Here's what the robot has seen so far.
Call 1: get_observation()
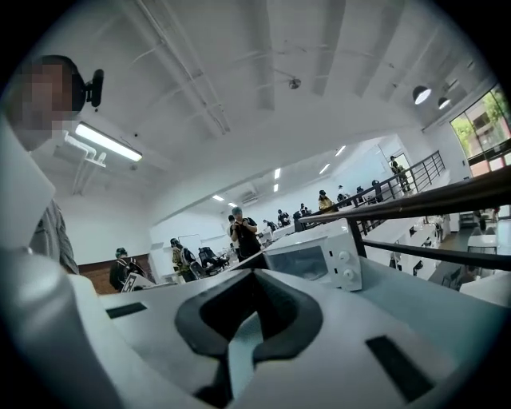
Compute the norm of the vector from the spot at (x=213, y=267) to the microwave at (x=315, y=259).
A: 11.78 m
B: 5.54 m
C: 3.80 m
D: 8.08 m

C

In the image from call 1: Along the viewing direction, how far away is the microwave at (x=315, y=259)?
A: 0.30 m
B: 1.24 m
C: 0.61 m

C

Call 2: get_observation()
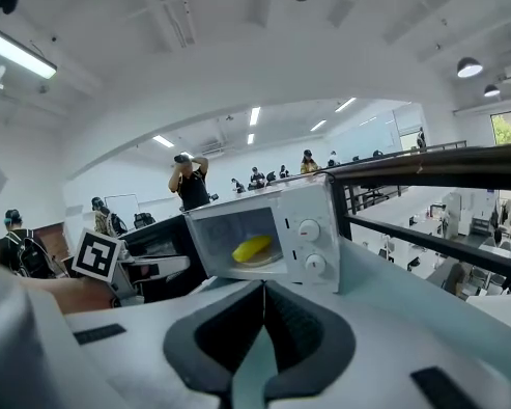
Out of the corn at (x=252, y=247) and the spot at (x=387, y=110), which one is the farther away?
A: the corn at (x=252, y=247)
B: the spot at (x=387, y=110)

B

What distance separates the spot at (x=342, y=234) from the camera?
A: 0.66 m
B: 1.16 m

A

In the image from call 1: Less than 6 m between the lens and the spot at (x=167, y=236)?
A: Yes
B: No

A

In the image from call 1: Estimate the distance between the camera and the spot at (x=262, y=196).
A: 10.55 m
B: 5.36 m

B

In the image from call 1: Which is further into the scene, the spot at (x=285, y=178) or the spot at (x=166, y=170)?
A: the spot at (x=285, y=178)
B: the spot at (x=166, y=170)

A

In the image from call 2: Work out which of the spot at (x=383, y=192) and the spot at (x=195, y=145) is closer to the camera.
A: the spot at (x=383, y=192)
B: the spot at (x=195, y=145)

A

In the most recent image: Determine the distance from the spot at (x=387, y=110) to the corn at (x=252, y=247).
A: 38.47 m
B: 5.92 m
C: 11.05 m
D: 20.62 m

B

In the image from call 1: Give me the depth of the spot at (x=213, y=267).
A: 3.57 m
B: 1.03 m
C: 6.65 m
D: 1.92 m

A

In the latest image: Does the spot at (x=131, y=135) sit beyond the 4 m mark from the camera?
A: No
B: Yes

A

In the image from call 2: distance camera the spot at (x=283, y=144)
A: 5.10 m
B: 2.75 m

A

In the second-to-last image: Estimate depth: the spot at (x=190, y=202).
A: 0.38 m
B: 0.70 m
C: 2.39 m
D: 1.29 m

C

